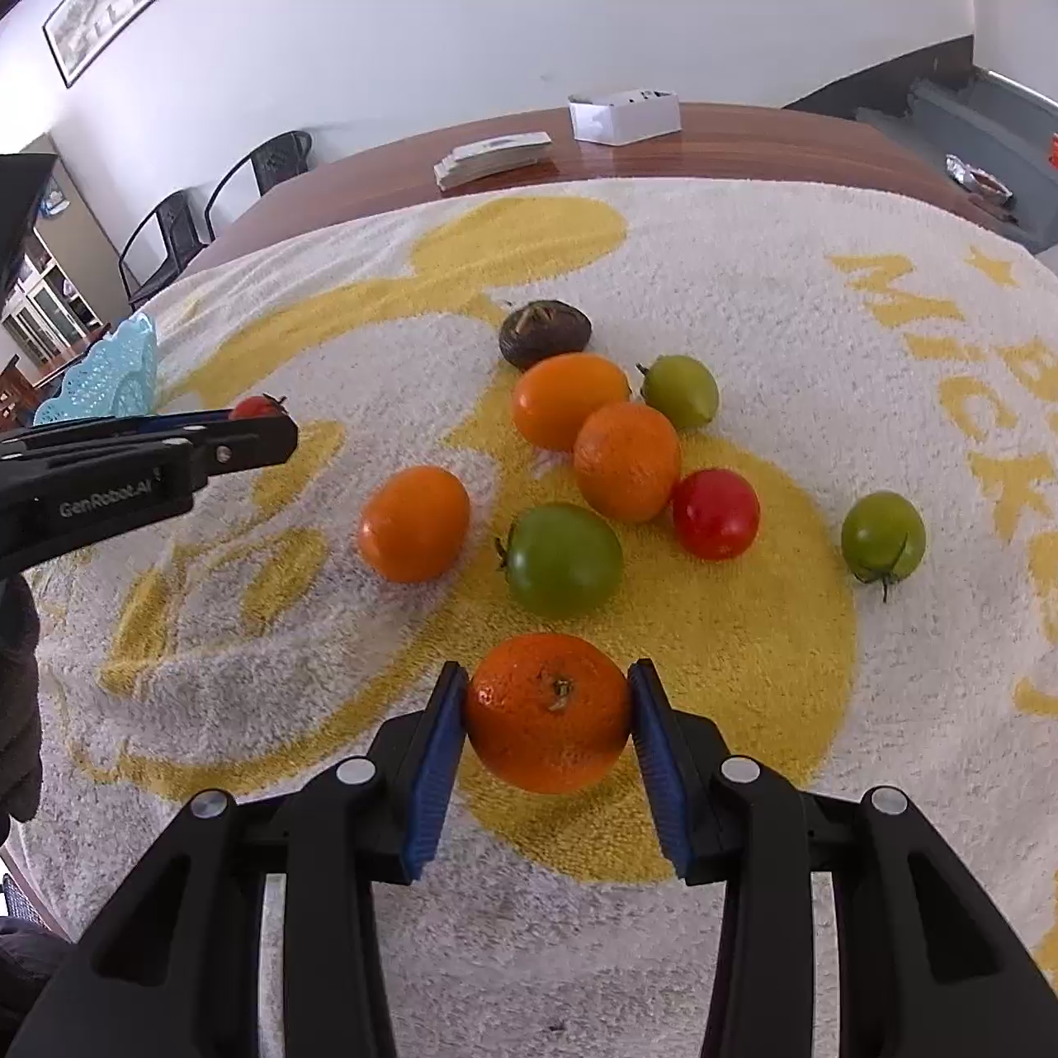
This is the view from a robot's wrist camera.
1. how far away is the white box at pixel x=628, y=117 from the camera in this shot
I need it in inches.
14.6 inches or so.
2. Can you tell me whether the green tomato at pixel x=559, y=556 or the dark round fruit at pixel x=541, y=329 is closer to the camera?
the green tomato
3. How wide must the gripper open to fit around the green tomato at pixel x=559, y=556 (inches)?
Around 1.3 inches, I'd say.
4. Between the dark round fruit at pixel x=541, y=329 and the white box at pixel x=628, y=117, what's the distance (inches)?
Estimated: 15.2 inches.
